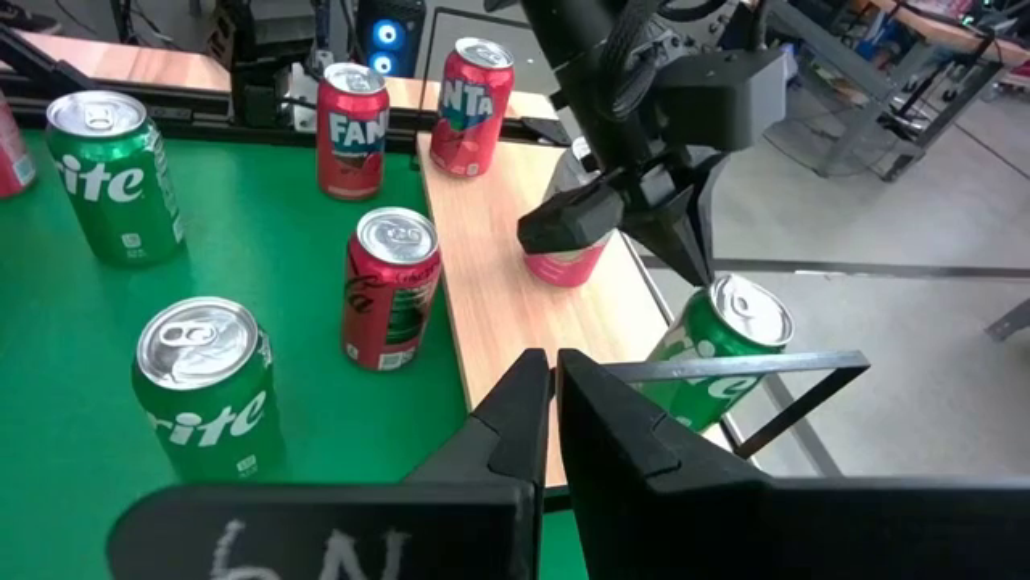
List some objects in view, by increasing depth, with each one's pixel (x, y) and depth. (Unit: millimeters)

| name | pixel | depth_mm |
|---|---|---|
| green sprite can | [201, 371] | 249 |
| green sprite can | [734, 316] | 313 |
| red soda can | [393, 266] | 334 |
| green sprite can | [108, 155] | 345 |
| wooden board | [498, 310] | 430 |
| red soda can | [353, 100] | 457 |
| red soda can | [477, 86] | 466 |
| wooden board | [97, 60] | 583 |
| wooden board | [955, 37] | 2386 |

